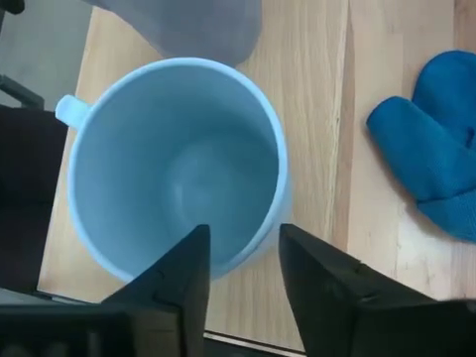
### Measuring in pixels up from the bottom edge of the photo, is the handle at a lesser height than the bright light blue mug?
No

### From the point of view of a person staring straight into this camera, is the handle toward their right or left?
Right

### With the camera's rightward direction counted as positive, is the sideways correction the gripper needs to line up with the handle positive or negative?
Negative

